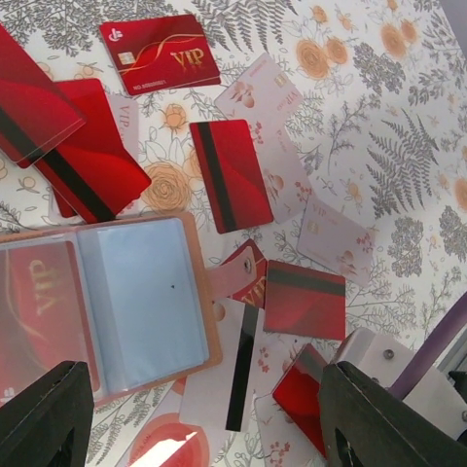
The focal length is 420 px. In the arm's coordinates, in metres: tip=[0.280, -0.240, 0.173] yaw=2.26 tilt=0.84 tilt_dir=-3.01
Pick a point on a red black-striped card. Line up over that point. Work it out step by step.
Red black-striped card: at (231, 170)
Spot straight below the gripper: (58, 358)
Gap right in the picture ≈ 0.117 m
Gap up in the picture ≈ 0.134 m
Picture right, in the arm's axes = (cos(yaw), sin(yaw)) = (cos(2.26), sin(2.26)) = (-0.636, 0.772)
Picture up, in the arm's axes = (-sin(yaw), cos(yaw)) = (-0.772, -0.636)
Move = gap right * picture right + gap up * picture up = 0.117 * (-0.636, 0.772) + 0.134 * (-0.772, -0.636) = (-0.178, 0.005) m
New position = tip + move = (0.280, -0.240) + (-0.178, 0.005) = (0.102, -0.235) m
Length of the move = sqrt((-0.178)^2 + 0.005^2) = 0.178 m
Lined up before the move (within 0.02 m)? 0.178 >= 0.02, so no
